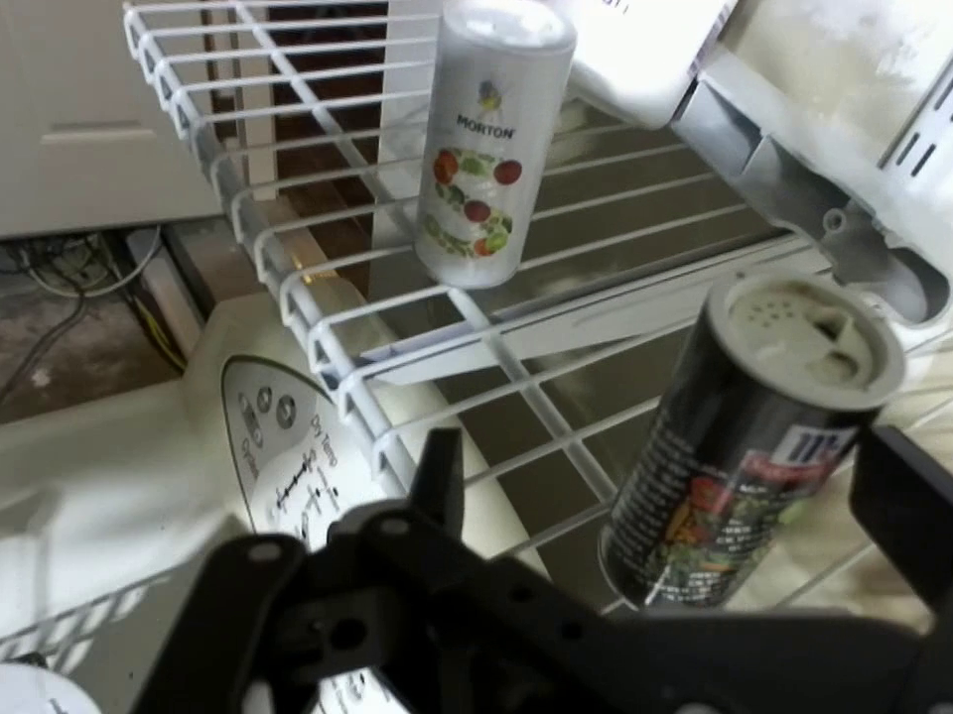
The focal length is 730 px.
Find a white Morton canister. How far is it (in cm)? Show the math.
Pixel: (506, 41)
Opposite edges: (427, 132), (546, 151)
Apparent size = sqrt((546 - 427)^2 + (151 - 132)^2) = 121 px
Physical size ≈ 3.8 cm
Distance = focal length * physical size / apparent size = 730 * 3.8 / 121 = 22.9 cm
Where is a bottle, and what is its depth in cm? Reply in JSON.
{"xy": [647, 38], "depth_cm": 32.3}
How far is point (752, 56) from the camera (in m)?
0.456
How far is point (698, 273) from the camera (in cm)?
30.7
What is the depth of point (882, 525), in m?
0.147
